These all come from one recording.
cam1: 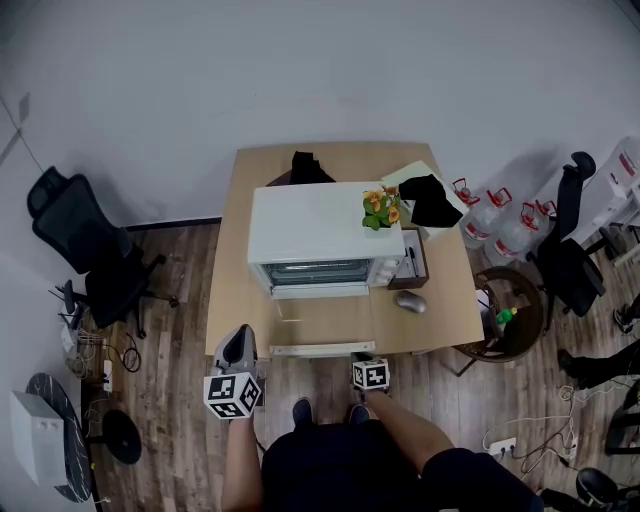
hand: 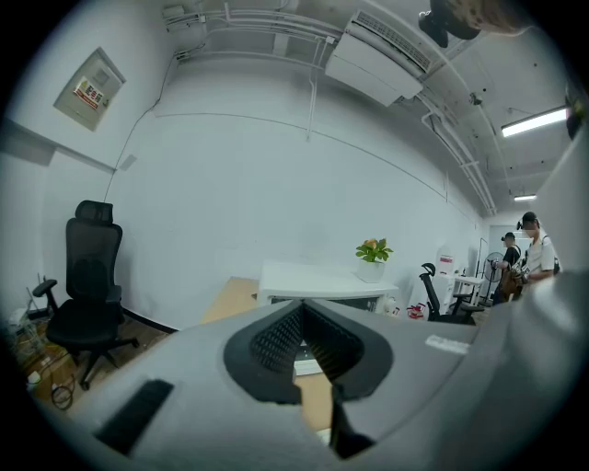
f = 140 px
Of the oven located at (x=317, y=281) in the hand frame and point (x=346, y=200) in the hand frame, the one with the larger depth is point (x=346, y=200) in the hand frame.
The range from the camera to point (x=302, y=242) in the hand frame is 45.0 in.
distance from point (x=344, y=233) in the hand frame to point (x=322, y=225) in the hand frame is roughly 9.0 in
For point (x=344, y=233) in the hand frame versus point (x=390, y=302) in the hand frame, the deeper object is point (x=344, y=233) in the hand frame.
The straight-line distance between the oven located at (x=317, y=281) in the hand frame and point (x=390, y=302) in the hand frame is 9.5 in.
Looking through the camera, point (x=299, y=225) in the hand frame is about 44.7 in away.
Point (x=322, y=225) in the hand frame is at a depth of 46.4 in.
